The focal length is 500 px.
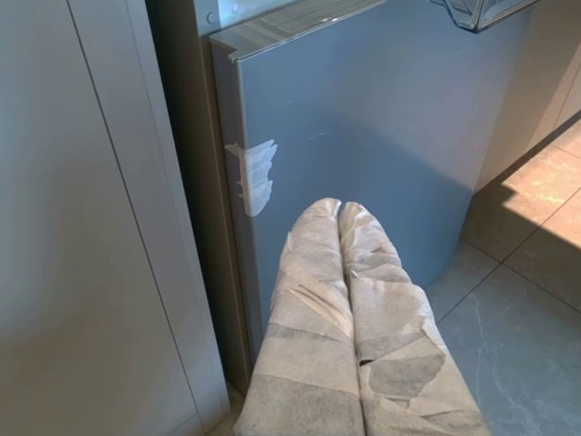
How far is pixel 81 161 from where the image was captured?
0.487 meters

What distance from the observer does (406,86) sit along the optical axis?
2.238 feet

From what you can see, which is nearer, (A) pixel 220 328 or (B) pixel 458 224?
(A) pixel 220 328

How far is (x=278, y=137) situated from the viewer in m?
0.544

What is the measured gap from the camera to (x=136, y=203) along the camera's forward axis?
56.3 centimetres

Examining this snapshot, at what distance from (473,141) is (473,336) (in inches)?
18.93

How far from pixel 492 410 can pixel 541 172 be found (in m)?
0.889

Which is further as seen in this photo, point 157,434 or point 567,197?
point 567,197

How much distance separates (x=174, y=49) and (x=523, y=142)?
1217mm

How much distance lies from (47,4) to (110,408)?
552mm

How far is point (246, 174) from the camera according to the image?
21.34 inches

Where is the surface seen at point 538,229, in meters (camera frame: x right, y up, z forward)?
(0.703, -0.032, 1.435)

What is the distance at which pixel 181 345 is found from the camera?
77.1 centimetres

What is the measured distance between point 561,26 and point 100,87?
1.117m

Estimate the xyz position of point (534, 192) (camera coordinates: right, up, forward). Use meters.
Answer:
(0.744, 0.079, 1.554)

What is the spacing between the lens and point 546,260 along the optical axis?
1.346 metres

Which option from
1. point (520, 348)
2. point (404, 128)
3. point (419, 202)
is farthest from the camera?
point (520, 348)

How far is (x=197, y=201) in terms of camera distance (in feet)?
2.142

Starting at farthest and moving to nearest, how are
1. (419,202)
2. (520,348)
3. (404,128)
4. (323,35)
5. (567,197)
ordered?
(567,197), (520,348), (419,202), (404,128), (323,35)

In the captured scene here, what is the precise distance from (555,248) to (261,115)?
3.827 ft

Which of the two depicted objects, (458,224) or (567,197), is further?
(567,197)

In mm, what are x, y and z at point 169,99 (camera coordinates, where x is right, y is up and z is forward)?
(-135, 131, 570)

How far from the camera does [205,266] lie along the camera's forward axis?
73.9 centimetres
